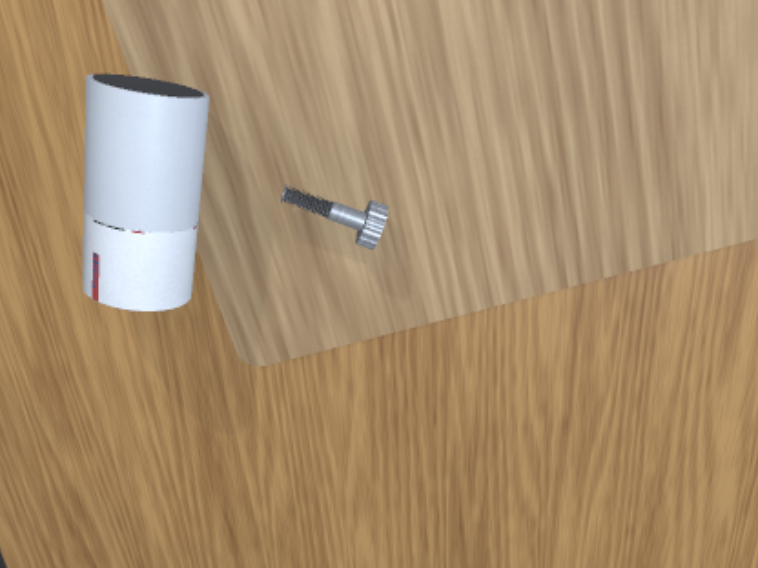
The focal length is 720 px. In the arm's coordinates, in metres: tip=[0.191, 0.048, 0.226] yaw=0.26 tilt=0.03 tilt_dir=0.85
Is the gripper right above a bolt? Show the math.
Bolt: pixel (345, 215)
Spot straight below the gripper: (331, 215)
Offset right in the picture ≈ 0.004 m
Offset up in the picture ≈ 0.000 m
Picture right, in the arm's axes = (cos(yaw), sin(yaw)) = (cos(0.26), sin(0.26)) = (0.966, 0.257)
Picture up, in the arm's axes = (-sin(yaw), cos(yaw)) = (-0.257, 0.966)
Move = offset right * picture right + offset up * picture up = 0.004 * (0.966, 0.257) + 0.000 * (-0.257, 0.966) = (0.004, 0.001) m
Goal = tip + move = (0.191, 0.048) + (0.004, 0.001) = (0.195, 0.049) m
Distance to move = sqrt(0.004^2 + 0.001^2) = 0.004 m
Lined up (within 0.02 m)? 0.004 < 0.02, so yes
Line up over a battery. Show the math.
Battery: pixel (141, 190)
Spot straight below the gripper: (331, 215)
Offset right in the picture ≈ -0.052 m
Offset up in the picture ≈ 0.012 m
Picture right, in the arm's axes = (cos(yaw), sin(yaw)) = (cos(0.26), sin(0.26)) = (0.966, 0.257)
Picture up, in the arm's axes = (-sin(yaw), cos(yaw)) = (-0.257, 0.966)
Move = offset right * picture right + offset up * picture up = -0.052 * (0.966, 0.257) + 0.012 * (-0.257, 0.966) = (-0.053, -0.002) m
Goal = tip + move = (0.191, 0.048) + (-0.053, -0.002) = (0.138, 0.046) m
Distance to move = sqrt((-0.053)^2 + (-0.002)^2) = 0.053 m
Lined up already (within 0.02 m)? 0.053 >= 0.02, so no
